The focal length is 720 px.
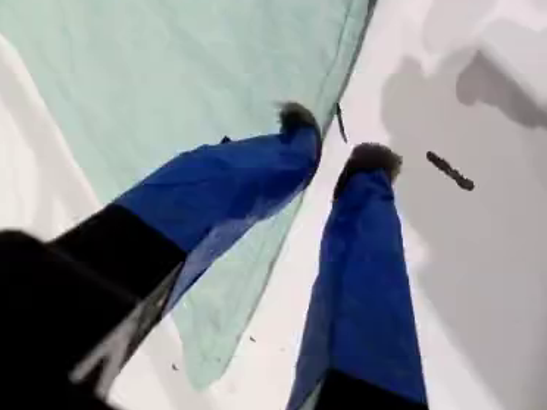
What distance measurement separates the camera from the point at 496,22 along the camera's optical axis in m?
0.165

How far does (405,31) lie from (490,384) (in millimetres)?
98

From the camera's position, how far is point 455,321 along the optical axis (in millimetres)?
197

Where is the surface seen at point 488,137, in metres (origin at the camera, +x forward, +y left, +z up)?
(0.174, -0.053, 0.017)

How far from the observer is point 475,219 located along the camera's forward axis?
0.184m

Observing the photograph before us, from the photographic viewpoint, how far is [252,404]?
0.281 metres

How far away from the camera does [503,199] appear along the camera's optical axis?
0.174m

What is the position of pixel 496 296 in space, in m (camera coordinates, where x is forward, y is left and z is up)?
(0.183, -0.058, -0.024)

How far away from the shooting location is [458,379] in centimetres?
19.9

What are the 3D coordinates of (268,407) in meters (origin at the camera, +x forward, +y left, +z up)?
(0.273, 0.002, -0.077)

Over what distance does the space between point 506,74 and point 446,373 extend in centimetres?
8.8

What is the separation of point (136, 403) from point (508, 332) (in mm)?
228

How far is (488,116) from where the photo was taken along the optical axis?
0.566 feet

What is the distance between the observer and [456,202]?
0.188 m

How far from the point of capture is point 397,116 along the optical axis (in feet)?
0.655
